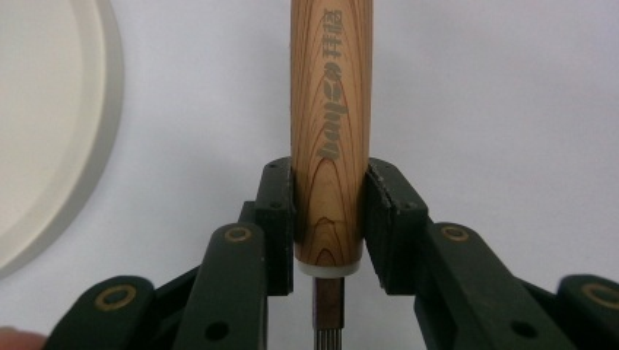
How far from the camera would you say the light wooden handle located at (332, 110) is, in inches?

I'd say 3.4 inches.

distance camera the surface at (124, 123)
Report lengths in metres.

Its depth is about 0.151 metres.

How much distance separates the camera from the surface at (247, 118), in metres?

I'd estimate 0.147 metres.

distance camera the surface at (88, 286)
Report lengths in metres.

0.148 metres or so.

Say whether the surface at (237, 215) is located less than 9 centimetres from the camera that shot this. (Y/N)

N

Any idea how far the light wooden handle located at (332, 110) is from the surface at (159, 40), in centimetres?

11.2 centimetres or so.

